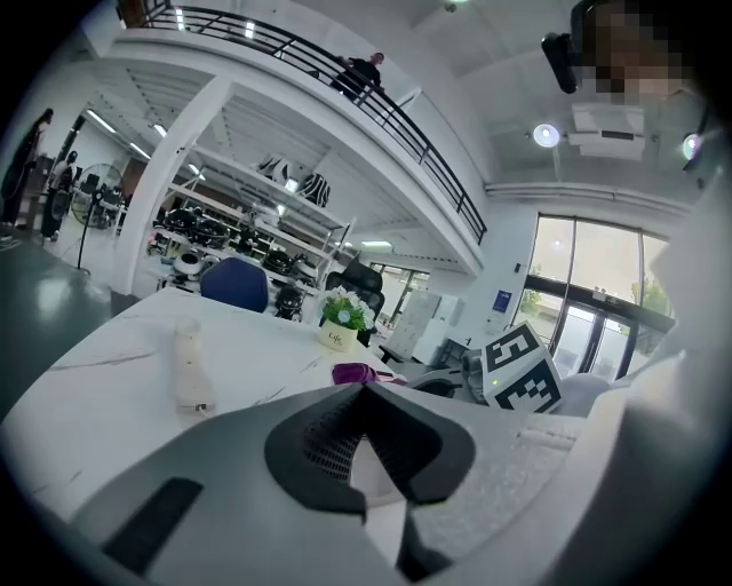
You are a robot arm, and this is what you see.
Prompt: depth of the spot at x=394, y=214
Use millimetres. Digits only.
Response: 3184

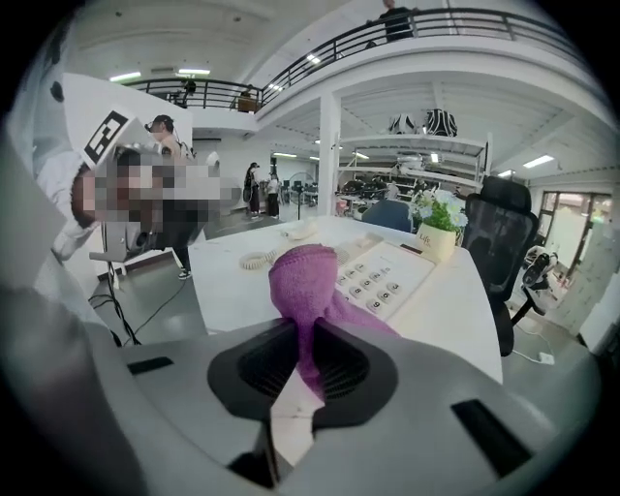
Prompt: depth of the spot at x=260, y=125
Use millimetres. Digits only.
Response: 3085

